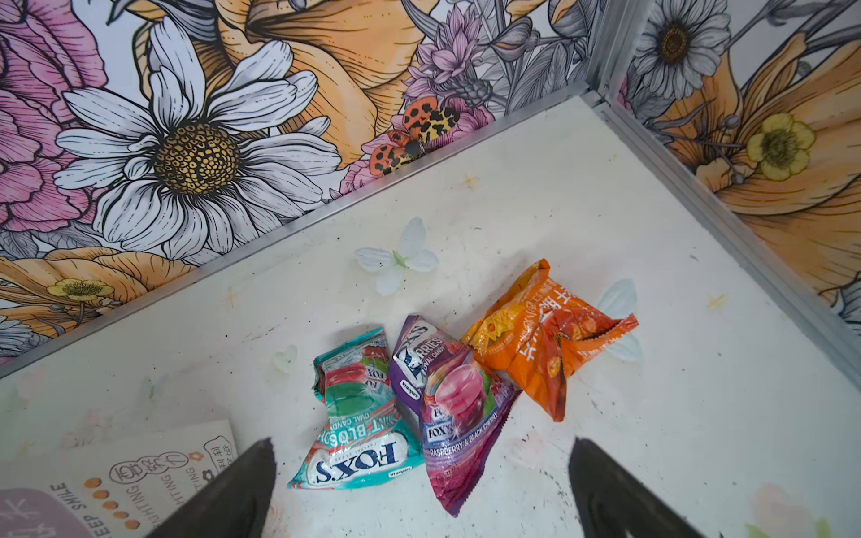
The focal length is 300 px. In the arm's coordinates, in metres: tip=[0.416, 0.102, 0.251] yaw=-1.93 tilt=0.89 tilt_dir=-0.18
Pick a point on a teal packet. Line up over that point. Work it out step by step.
Teal packet: at (366, 447)
Spot straight below the gripper: (463, 435)
Gap right in the image ≈ -0.089 m
Gap up in the image ≈ -0.010 m
Image right, in the arm's axes = (cos(yaw), sin(yaw)) = (cos(-1.93), sin(-1.93)) = (-0.352, -0.936)
Image up, in the arm's axes = (-sin(yaw), cos(yaw)) = (0.936, -0.352)
Move = gap right · image right + gap up · image up = -0.089 · (-0.352, -0.936) + (-0.010) · (0.936, -0.352) = (0.022, 0.087) m
Target = tip + move = (0.416, 0.102) + (0.022, 0.087) = (0.438, 0.189) m
Distance to move = √(0.022² + 0.087²) = 0.090 m
Lined up before moving (within 0.02 m)? 0.090 ≥ 0.02, so no
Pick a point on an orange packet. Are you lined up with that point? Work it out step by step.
Orange packet: at (542, 331)
Spot straight below the gripper: (463, 435)
Gap right in the image ≈ 0.074 m
Gap up in the image ≈ 0.078 m
Image right, in the arm's axes = (cos(yaw), sin(yaw)) = (cos(-1.93), sin(-1.93)) = (-0.352, -0.936)
Image up, in the arm's axes = (-sin(yaw), cos(yaw)) = (0.936, -0.352)
Move = gap right · image right + gap up · image up = 0.074 · (-0.352, -0.936) + 0.078 · (0.936, -0.352) = (0.047, -0.097) m
Target = tip + move = (0.416, 0.102) + (0.047, -0.097) = (0.463, 0.005) m
Distance to move = √(0.047² + (-0.097)²) = 0.108 m
Lined up (within 0.02 m)? 0.108 ≥ 0.02, so no
